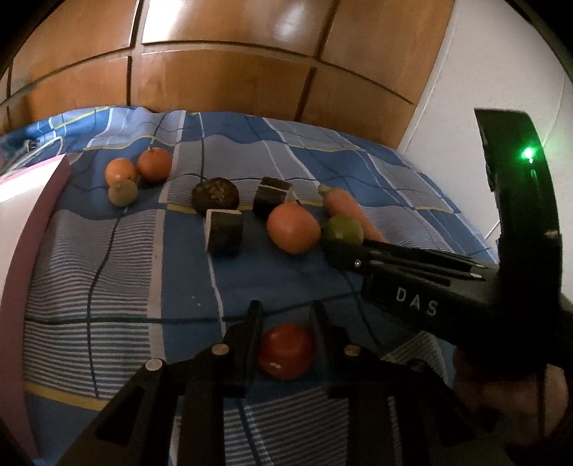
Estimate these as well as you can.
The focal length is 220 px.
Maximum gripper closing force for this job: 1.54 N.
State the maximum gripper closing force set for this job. The maximum gripper closing force is 1.54 N.
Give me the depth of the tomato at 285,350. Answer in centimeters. 9.9
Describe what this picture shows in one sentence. A black gripper is poised around a round red object on a striped blue cloth, with other round, blocky and elongated items scattered behind it and a black device with a green light held at the right.
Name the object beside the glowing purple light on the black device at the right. The light is green, not purple.
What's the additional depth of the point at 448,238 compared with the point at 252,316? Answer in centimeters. 16.2
